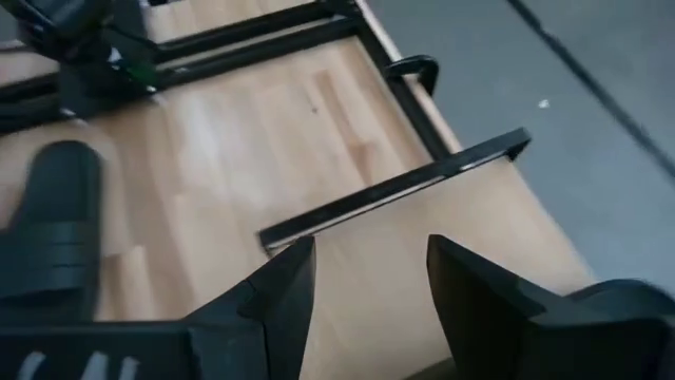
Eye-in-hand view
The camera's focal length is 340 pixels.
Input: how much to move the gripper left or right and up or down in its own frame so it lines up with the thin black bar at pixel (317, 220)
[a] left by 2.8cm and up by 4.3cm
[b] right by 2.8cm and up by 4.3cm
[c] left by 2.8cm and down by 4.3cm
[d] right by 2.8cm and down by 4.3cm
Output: [c] left by 2.8cm and down by 4.3cm
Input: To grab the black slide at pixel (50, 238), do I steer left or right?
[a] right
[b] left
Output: [b] left
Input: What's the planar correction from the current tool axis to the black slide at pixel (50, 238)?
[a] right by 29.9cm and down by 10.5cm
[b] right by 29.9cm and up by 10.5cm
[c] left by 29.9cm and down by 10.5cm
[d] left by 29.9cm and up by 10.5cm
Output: [c] left by 29.9cm and down by 10.5cm
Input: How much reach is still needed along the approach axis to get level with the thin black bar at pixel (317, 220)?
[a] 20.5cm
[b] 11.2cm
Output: [b] 11.2cm
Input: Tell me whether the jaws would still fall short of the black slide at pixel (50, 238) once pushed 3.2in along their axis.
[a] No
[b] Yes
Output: [b] Yes
